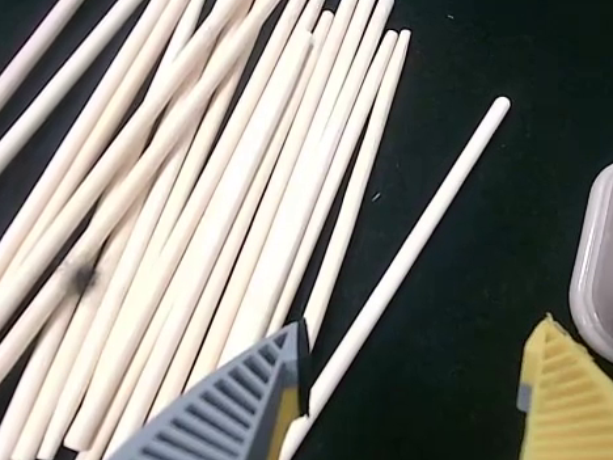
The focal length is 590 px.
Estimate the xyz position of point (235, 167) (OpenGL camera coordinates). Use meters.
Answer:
(-0.022, 0.020, -0.188)

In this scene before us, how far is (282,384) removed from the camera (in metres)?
0.11

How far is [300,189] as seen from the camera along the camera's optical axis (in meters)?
0.19

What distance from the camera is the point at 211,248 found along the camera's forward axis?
0.18 meters

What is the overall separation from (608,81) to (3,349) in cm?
21.4

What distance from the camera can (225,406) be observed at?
0.10 meters

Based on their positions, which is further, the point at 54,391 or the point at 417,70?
the point at 417,70

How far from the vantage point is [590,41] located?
8.61 inches

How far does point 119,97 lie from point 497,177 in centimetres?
12.5

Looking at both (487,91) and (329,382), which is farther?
(487,91)

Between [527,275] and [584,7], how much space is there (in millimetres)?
113

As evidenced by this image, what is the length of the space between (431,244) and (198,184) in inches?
2.95

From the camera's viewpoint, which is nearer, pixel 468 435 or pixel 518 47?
pixel 468 435

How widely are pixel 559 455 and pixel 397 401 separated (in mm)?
84

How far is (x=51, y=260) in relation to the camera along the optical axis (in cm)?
17.4

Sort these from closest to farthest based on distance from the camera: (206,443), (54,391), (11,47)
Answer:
(206,443), (54,391), (11,47)

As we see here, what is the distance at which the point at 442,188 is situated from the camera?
0.19m

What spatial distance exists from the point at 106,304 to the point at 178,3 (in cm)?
10.6

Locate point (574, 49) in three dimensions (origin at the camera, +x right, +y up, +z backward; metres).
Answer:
(0.099, 0.067, -0.217)

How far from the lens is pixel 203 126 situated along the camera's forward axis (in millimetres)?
193

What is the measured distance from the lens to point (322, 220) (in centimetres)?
18.4

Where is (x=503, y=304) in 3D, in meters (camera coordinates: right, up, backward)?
(0.061, -0.023, -0.181)

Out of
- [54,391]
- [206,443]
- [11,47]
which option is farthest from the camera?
[11,47]
